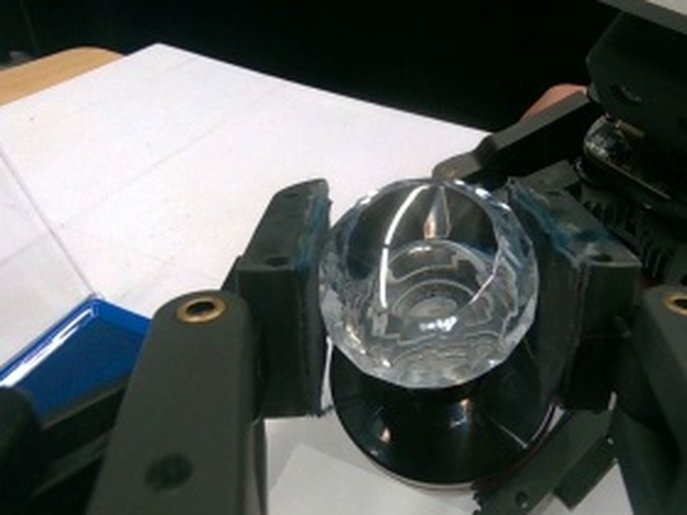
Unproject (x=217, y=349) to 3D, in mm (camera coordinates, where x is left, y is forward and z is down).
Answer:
(16, 70, 12)

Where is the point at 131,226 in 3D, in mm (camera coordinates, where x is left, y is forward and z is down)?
(127, 332, -18)

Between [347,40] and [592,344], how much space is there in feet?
2.590

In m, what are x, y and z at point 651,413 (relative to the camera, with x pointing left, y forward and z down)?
(-0.043, 0.071, 0.022)

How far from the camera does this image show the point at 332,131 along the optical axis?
45.5cm

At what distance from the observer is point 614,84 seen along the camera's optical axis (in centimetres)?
12.4

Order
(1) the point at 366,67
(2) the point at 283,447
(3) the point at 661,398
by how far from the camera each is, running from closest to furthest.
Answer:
1. (3) the point at 661,398
2. (2) the point at 283,447
3. (1) the point at 366,67

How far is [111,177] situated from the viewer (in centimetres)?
37.1

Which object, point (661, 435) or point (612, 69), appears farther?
point (612, 69)

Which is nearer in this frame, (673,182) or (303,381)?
(303,381)

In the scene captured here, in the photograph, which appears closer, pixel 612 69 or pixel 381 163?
pixel 612 69

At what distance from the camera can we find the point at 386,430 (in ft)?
0.369

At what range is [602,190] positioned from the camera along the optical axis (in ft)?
0.495

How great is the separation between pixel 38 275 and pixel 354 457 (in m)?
0.191

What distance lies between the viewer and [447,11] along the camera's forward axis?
691 millimetres

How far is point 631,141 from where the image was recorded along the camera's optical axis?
14.4cm

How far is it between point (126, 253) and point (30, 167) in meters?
0.120

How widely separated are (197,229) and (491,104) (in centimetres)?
52.2

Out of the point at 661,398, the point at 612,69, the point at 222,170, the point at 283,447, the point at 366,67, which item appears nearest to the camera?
the point at 661,398

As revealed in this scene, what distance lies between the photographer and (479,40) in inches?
27.07

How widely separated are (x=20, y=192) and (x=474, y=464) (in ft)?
0.716

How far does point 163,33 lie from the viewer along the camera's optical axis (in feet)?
3.403
